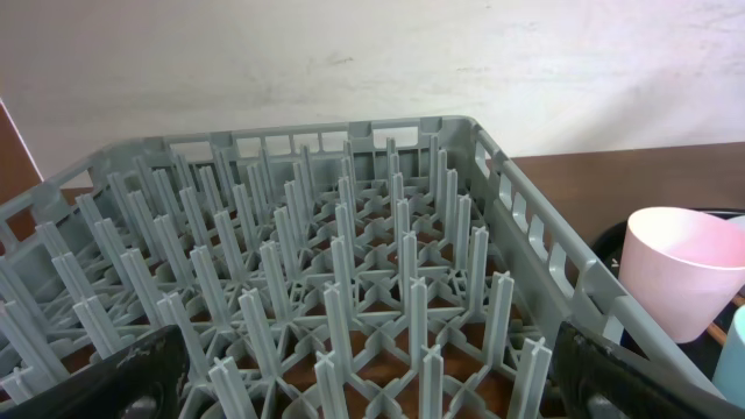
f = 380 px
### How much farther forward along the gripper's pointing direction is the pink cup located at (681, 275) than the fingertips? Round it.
5 inches

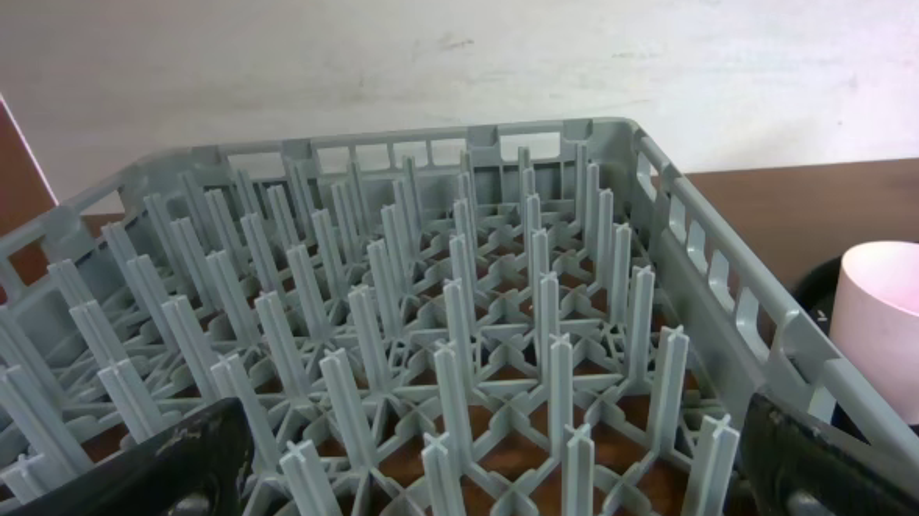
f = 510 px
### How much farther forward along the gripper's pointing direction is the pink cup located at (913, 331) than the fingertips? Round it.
5 inches

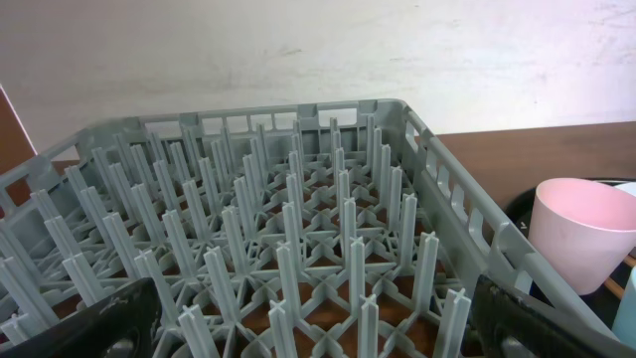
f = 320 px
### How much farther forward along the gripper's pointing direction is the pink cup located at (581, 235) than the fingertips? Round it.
5 inches

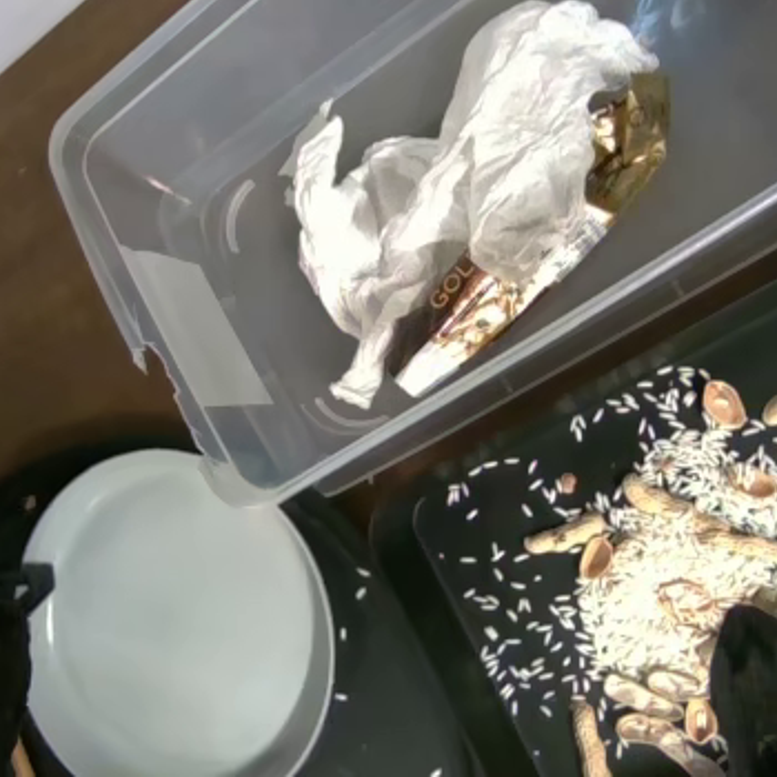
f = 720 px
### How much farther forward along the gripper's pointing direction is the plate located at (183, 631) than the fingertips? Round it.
9 inches

